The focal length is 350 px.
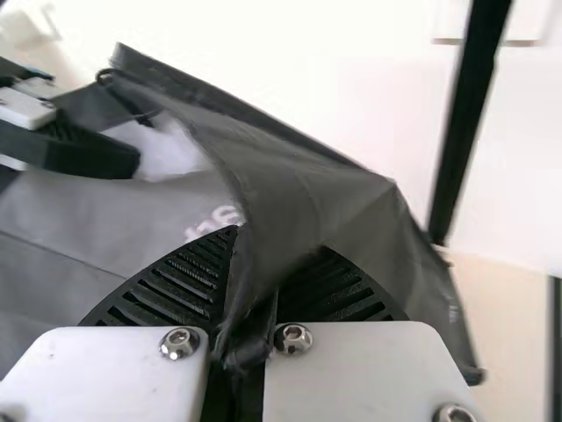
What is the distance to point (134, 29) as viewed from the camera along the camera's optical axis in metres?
0.627

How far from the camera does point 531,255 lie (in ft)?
1.760

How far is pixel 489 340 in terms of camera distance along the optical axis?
0.489m

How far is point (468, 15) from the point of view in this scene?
1.212 feet

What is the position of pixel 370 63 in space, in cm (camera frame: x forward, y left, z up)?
(46.3, -11.9, 19.8)

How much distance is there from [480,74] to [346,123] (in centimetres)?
19.7

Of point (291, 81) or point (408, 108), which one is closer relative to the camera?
point (408, 108)

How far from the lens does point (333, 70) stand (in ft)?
1.631

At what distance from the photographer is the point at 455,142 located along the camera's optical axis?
47.6 centimetres

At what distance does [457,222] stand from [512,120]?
0.643ft

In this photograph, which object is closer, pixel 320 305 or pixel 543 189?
pixel 320 305

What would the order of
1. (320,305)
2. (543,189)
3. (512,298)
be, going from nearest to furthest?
(320,305)
(543,189)
(512,298)

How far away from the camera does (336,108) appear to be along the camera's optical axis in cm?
53.5

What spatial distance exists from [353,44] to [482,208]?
1.024 ft

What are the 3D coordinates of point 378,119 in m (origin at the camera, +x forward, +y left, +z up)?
(0.512, -0.145, 0.136)

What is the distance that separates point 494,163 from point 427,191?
4.30 inches

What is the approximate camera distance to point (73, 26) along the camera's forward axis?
2.293 ft

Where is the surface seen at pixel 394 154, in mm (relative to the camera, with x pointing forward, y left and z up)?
(538, -177, 87)

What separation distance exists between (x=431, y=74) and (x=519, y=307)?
0.371 metres

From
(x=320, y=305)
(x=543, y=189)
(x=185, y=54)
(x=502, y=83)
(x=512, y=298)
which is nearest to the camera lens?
(x=320, y=305)

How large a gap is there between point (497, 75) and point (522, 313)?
0.348m

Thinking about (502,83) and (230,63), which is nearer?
(502,83)

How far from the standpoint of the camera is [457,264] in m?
0.587
